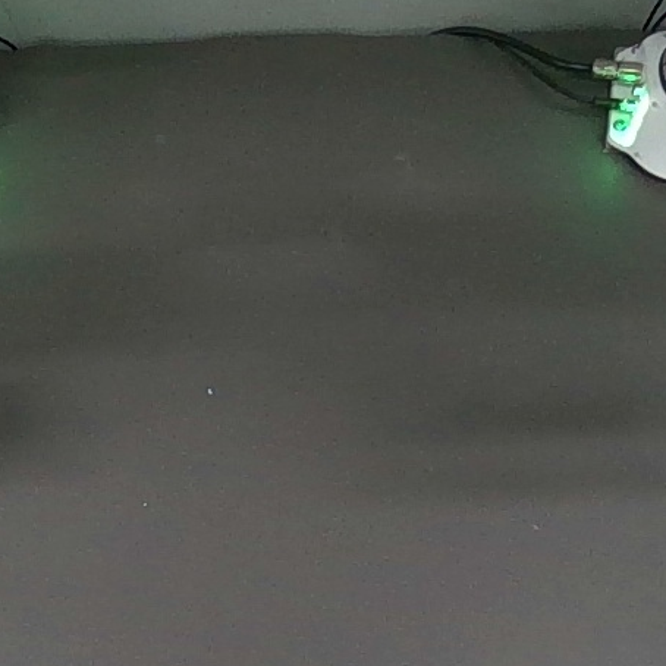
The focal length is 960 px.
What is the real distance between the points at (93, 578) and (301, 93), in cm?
70.8
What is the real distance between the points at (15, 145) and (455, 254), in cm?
60.6
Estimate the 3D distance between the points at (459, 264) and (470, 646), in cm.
47.7
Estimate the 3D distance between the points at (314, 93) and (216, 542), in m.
0.64
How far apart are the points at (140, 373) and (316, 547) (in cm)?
30.6
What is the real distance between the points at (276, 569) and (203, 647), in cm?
11.8
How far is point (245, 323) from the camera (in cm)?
118.3
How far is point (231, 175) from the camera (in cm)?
124.7
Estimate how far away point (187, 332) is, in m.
1.18
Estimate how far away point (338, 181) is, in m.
1.24
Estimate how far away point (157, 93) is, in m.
1.30
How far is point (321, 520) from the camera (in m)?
1.09
